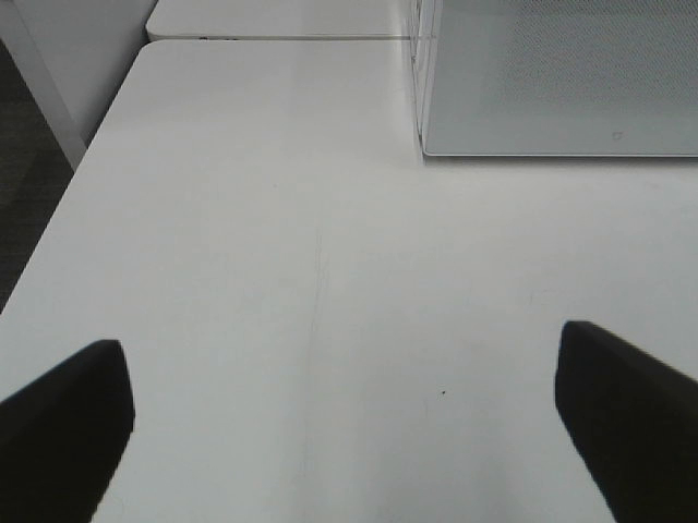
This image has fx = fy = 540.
In this image, the depth of the point at column 513, row 350 is roughly 41 cm.
In this image, the depth of the point at column 454, row 195 is roughly 52 cm.
In this image, the depth of the point at column 434, row 499 is roughly 34 cm.
In this image, the depth of the point at column 398, row 316 is roughly 43 cm.
In this image, the depth of the point at column 670, row 61 is roughly 45 cm.
In this image, the depth of the point at column 654, row 235 is roughly 48 cm.
Along the camera's viewing axis, the point at column 503, row 432 is 37 cm out.
